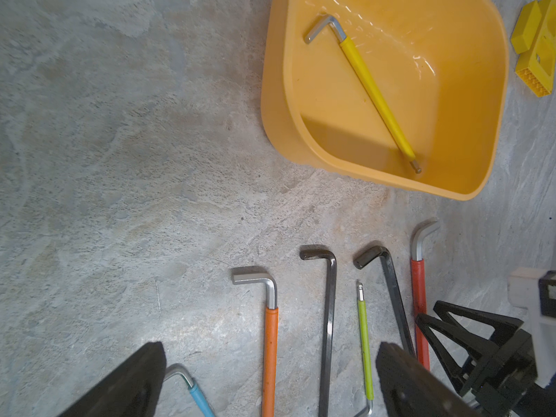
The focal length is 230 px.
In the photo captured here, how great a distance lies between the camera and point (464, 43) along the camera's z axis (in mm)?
240

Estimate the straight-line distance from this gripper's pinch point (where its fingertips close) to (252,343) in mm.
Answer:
125

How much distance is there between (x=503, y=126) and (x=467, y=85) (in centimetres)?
19.6

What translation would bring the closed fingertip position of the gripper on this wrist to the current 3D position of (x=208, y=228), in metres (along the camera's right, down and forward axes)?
(-0.052, -0.039, 0.086)

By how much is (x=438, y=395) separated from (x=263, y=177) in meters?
0.164

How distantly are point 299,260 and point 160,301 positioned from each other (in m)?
0.121

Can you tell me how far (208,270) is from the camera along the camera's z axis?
180 mm

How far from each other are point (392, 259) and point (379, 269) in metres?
0.018

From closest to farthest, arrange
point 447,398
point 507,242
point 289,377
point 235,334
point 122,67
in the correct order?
point 447,398
point 122,67
point 235,334
point 289,377
point 507,242

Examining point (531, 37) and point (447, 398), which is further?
point (531, 37)

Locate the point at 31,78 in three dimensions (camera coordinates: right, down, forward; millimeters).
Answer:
(-139, -69, 130)

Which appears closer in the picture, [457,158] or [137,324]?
[137,324]

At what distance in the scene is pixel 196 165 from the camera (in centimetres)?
17.3

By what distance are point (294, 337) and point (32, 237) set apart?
0.694ft

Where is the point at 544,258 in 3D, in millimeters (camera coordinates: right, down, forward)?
(561, 100, 504)

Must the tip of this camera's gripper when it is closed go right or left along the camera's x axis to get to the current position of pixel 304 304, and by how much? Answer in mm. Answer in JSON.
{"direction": "right", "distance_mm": 28}

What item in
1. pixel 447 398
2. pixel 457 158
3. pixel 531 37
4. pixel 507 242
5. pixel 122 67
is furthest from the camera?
pixel 507 242

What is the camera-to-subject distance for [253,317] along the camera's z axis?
20.1cm

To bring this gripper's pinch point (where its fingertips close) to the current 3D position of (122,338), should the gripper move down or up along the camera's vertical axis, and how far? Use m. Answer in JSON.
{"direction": "down", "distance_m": 0.030}

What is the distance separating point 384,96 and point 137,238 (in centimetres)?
26.0

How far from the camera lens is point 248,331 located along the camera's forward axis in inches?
7.86

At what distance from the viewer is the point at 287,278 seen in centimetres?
21.5

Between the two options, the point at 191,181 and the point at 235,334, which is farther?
the point at 235,334

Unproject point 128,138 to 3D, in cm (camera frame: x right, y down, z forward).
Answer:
(-9.9, -4.3, 15.2)

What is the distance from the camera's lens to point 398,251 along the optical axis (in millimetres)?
286

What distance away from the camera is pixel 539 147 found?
44.8cm

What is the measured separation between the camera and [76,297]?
14.3cm
